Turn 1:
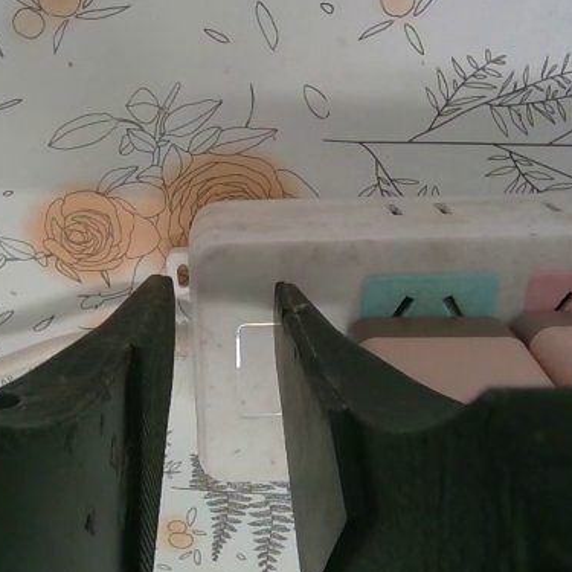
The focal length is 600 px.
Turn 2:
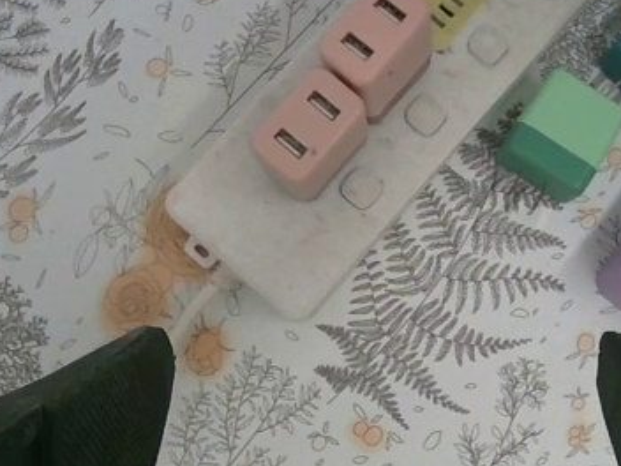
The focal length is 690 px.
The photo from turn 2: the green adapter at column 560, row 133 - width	0.04 meters
